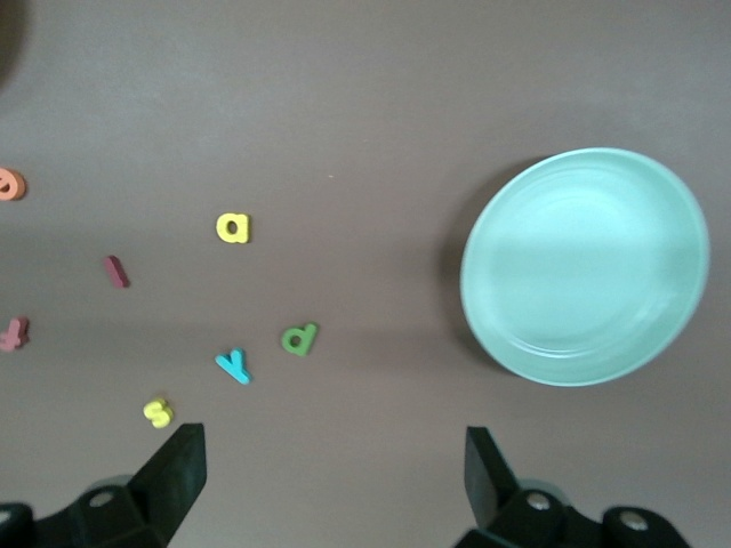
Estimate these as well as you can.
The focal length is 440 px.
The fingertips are 22.8 centimetres off the table.
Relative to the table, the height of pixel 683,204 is 2.4 centimetres.
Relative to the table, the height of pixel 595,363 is 1.6 centimetres.
